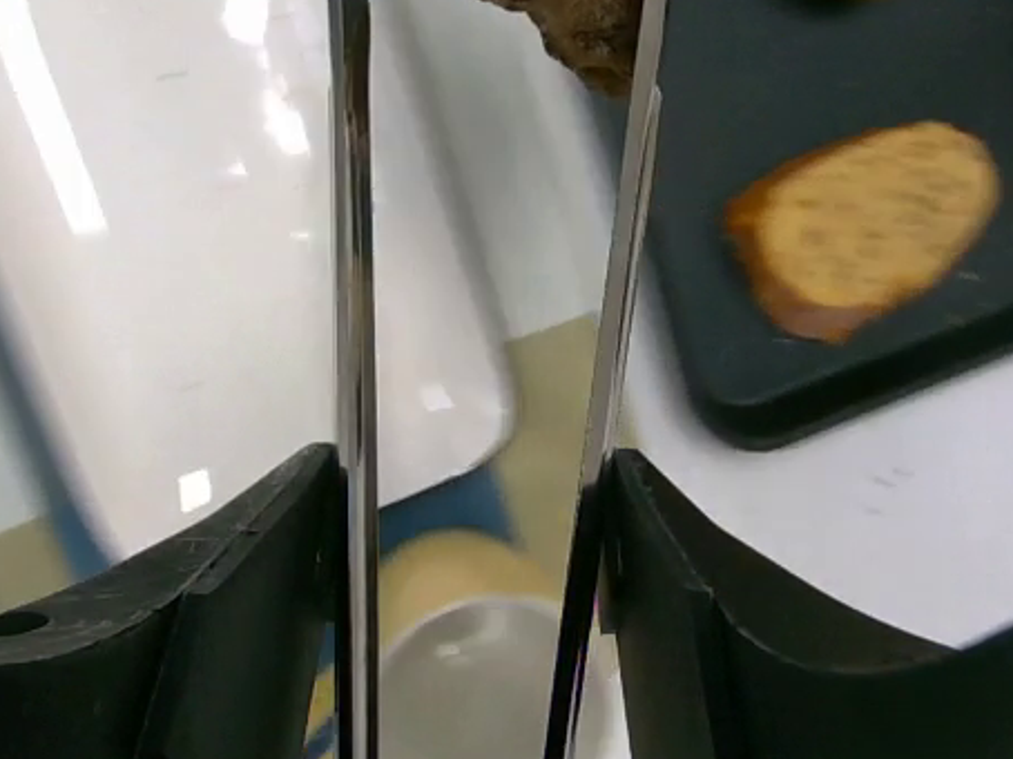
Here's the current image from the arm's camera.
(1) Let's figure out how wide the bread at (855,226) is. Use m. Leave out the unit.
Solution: 0.072
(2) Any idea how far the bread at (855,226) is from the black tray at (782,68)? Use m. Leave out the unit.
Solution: 0.073
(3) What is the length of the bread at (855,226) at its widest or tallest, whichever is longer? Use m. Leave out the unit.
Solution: 0.116
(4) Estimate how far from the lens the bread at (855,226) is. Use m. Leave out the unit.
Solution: 0.355
